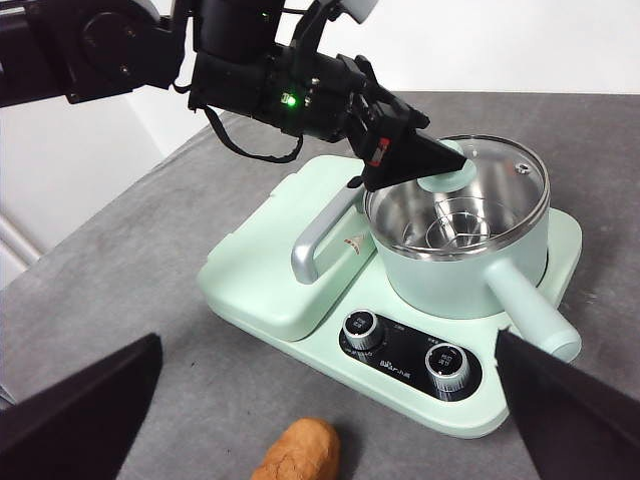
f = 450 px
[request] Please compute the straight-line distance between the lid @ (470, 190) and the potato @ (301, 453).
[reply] About 26.6 cm
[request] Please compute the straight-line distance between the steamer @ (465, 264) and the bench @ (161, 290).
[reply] About 46.9 cm
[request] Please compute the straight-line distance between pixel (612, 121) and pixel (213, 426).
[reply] About 63.2 cm
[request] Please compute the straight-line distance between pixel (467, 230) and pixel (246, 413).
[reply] About 29.0 cm
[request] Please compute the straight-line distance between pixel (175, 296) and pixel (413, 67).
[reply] About 57.2 cm
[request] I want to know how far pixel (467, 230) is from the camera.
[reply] About 40.0 cm
